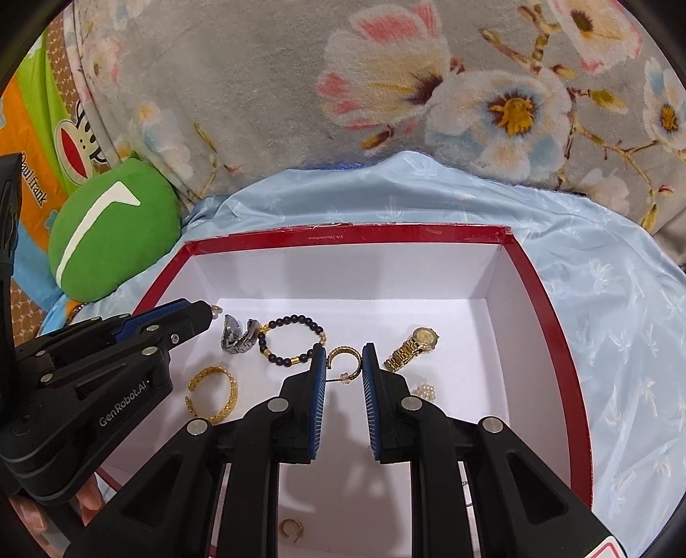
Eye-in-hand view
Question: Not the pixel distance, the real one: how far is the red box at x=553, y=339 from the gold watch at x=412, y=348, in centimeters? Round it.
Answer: 12

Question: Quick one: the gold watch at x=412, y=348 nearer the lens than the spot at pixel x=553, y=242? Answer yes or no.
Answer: Yes

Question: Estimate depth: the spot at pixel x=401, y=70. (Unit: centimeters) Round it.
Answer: 23

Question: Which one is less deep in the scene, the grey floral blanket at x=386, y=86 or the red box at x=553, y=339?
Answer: red box

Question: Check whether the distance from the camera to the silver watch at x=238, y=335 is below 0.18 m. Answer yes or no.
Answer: No

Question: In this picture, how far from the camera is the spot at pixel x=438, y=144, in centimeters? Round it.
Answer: 31

